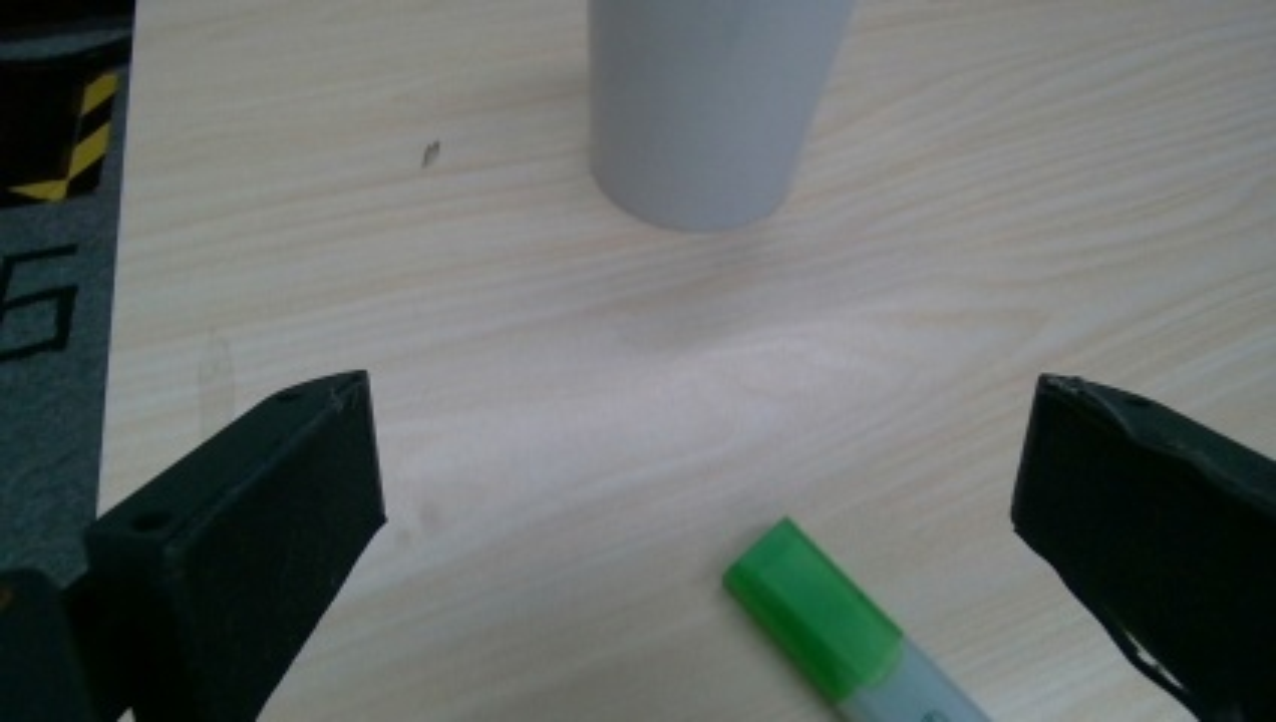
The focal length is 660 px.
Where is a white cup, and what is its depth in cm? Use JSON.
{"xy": [705, 67], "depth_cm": 19.1}
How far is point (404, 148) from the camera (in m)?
0.259
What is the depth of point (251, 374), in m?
0.198
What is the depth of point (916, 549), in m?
0.179
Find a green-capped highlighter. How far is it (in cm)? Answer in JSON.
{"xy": [874, 675], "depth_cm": 14.9}
